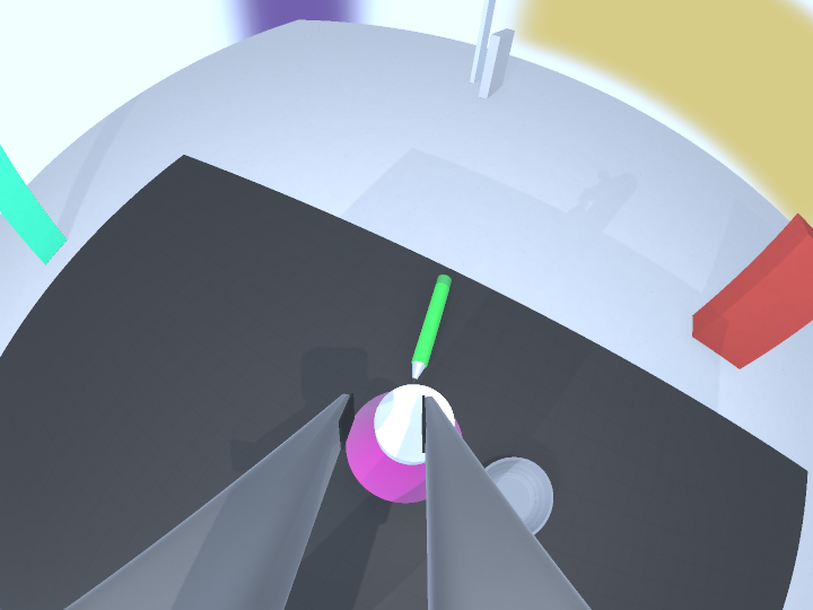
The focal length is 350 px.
What's the left-right separation from the fingertips to the surface at column 666, row 519 (cm)? Reply in plain English.
For the surface at column 666, row 519: 30.0 centimeters to the right.
Compute the x-y correction (end-effector frame, no approach) needed to point the gripper at the bowl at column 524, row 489. Give it in cm. Answer in a sentence.
Move the gripper 11.5 centimeters to the right and 16.6 centimeters down.
my fingertips and the marker: how far apart (cm)? Tell me briefly.
My estimate: 24.0 centimeters.
Which direction and how far sideways to align the fingertips with the bottle (cm)? Tell me briefly.
0.3 centimeters to the right, approximately.
Determine whether the gripper is lined up with the surface at column 413, row 467 to a tolerance of 2 centimeters.
no
